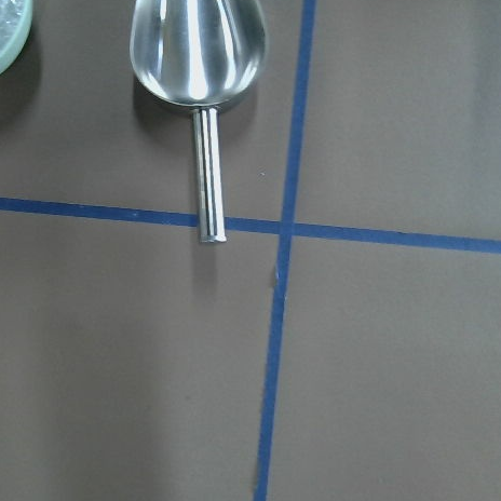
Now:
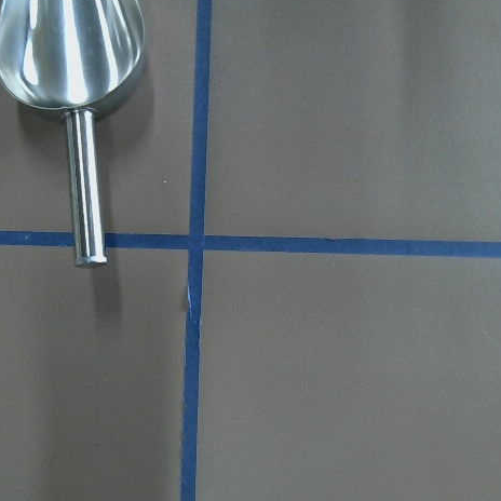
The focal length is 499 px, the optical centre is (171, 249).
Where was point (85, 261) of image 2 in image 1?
[210, 240]
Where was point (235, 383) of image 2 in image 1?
[312, 351]
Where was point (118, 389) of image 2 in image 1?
[210, 350]
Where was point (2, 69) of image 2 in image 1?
[136, 66]
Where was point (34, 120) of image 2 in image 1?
[147, 109]
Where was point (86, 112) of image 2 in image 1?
[212, 110]
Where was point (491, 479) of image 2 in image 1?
out of view
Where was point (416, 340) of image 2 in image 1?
[466, 323]
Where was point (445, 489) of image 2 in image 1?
[480, 446]
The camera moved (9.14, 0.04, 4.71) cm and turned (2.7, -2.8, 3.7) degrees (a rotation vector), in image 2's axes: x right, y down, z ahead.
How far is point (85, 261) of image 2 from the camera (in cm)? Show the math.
Same point in image 1: (210, 240)
Lens distortion: small
Without the rotation = (210, 240) rotated by (-2.7, 2.8, -3.7) degrees = (235, 260)
Disparity in x = 235 - 85 = 150 px
Pixels from centre = 235 - 171 = 64 px
Depth = (focal length * move right - pixels from centre * move ahead) / disparity = (499 * 9.14 - 64 * 4.71) / 150 = (4560.86 - 301.44) / 150 = 4259.42 / 150 = 28.4 cm
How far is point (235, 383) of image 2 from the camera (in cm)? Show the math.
Same point in image 1: (312, 351)
Lens distortion: small
Without the rotation = (312, 351) rotated by (-2.7, 2.8, -3.7) degrees = (348, 367)
Disparity in x = 348 - 235 = 113 px
Pixels from centre = 348 - 171 = 177 px
Depth = (focal length * move right - pixels from centre * move ahead) / disparity = (499 * 9.14 - 177 * 4.71) / 113 = (4560.86 - 833.67) / 113 = 3727.19 / 113 = 33.0 cm
